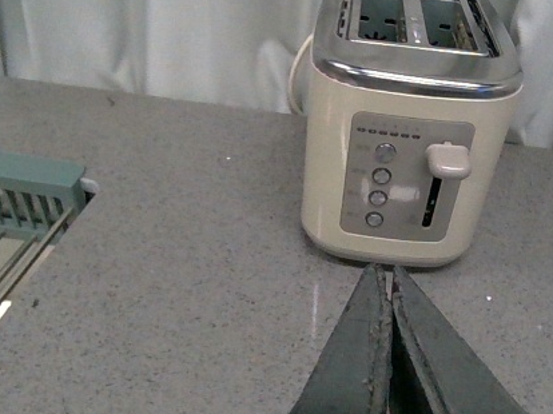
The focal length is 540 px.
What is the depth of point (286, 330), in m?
0.395
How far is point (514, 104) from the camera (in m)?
0.369
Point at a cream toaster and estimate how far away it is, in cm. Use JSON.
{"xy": [416, 83], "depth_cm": 34.6}
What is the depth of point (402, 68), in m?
0.351
